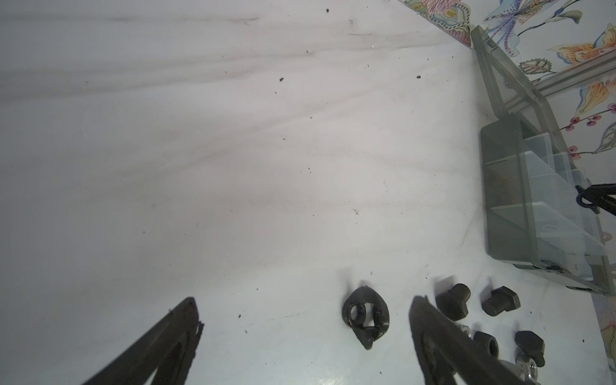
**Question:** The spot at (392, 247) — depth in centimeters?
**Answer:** 20.9 centimetres

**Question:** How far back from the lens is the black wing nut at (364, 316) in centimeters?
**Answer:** 17.2 centimetres

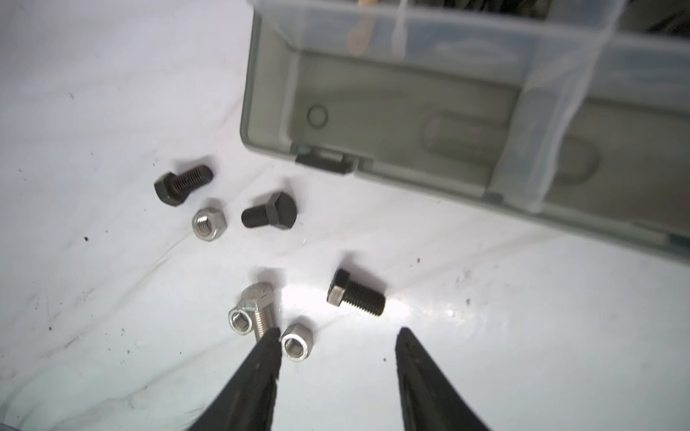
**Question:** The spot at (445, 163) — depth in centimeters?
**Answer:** 15.9 centimetres

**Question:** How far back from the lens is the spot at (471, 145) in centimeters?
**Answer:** 15.3 centimetres

